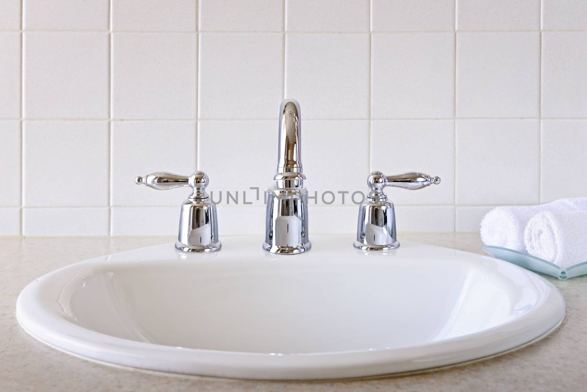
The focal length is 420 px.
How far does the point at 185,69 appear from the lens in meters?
0.81

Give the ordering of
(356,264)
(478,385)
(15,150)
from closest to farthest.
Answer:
(478,385) → (356,264) → (15,150)

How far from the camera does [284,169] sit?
634 mm

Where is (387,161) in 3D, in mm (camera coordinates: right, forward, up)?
(182, 822, 67)

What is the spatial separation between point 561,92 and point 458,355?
2.37 ft

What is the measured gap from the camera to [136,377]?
0.97ft

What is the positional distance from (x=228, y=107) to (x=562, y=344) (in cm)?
65

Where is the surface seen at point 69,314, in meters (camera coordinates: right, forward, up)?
(-0.22, 0.42, -0.12)

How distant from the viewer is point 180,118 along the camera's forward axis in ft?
2.68

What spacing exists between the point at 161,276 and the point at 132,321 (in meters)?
0.08

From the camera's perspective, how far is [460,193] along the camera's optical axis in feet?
2.71

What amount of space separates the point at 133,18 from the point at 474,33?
656 millimetres

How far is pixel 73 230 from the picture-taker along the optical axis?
2.67 ft

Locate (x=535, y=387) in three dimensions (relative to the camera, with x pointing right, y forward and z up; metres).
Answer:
(0.16, 0.29, -0.13)

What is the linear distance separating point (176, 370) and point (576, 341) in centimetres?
33

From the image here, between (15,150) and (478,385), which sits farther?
(15,150)

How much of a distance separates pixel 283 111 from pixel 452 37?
413mm

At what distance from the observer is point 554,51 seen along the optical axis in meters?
0.82

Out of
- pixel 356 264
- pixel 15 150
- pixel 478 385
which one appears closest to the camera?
pixel 478 385

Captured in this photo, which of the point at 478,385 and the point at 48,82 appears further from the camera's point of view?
the point at 48,82

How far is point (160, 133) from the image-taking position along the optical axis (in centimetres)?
82

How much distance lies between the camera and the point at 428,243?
755mm
